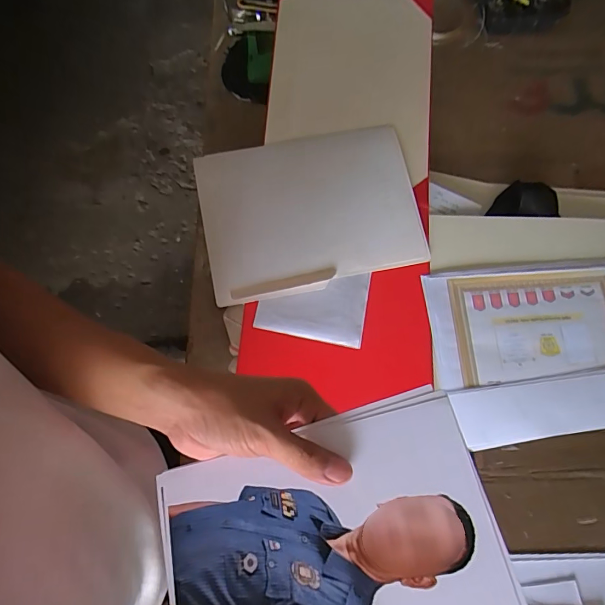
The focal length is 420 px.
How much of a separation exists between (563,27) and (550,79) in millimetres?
123

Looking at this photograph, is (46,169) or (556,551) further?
(46,169)

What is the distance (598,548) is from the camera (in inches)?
20.37

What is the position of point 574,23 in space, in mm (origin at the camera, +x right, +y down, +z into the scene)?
(541, -556, 837)

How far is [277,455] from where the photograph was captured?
0.263 m

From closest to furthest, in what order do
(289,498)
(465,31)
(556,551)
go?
(289,498) < (556,551) < (465,31)

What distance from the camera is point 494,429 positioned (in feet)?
1.823

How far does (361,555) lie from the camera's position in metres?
0.252

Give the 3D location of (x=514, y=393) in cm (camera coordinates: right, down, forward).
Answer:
(28.5, 12.2, 56.5)

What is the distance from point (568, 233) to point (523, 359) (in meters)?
0.219

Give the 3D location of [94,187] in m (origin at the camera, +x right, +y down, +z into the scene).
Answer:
(-0.748, -0.413, 1.510)

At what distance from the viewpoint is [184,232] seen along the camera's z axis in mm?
1525

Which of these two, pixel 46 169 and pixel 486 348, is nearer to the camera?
pixel 486 348

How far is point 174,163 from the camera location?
160.7 centimetres

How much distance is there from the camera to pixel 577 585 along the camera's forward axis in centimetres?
50.2

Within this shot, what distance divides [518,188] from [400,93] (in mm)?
243

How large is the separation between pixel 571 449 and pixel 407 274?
314mm

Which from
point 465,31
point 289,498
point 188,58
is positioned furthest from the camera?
point 188,58

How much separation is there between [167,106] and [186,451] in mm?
1756

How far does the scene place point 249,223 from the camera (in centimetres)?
62.1

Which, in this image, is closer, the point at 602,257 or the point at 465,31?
the point at 602,257

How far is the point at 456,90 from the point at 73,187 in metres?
1.362

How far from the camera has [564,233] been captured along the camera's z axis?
642 mm
